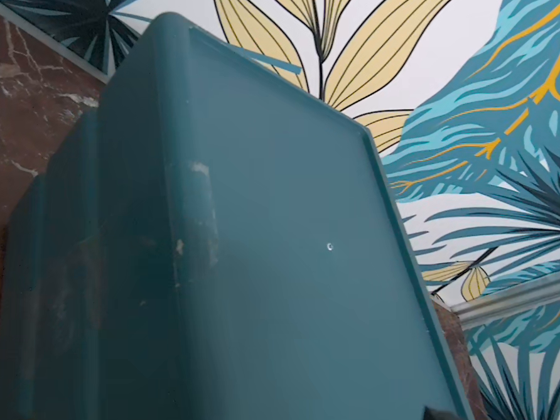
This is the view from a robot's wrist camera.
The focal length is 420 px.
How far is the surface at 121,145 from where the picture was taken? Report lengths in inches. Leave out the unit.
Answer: 7.6
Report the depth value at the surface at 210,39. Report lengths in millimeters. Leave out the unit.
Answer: 204
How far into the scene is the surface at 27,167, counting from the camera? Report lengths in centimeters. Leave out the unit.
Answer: 34.2
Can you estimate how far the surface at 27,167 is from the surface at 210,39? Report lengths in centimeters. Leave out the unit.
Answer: 23.6
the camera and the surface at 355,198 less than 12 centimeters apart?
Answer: No
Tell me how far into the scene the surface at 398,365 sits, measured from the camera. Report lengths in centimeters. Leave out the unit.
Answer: 22.5
